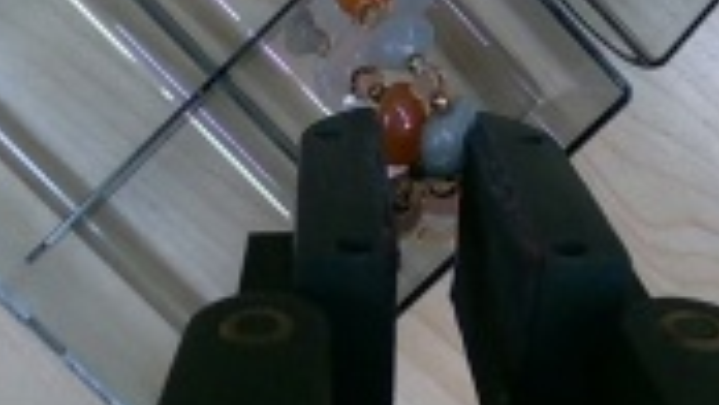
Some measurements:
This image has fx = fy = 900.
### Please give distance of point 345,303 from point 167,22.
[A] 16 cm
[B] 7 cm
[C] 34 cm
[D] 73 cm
[A]

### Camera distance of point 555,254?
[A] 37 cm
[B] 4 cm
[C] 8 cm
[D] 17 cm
[C]

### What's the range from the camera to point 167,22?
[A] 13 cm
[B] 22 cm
[B]

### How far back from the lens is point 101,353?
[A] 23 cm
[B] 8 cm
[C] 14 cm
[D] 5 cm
[A]

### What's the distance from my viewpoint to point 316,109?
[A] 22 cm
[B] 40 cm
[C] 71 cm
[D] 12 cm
[A]

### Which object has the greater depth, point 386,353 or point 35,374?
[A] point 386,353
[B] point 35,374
[B]

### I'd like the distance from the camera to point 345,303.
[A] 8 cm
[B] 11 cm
[A]

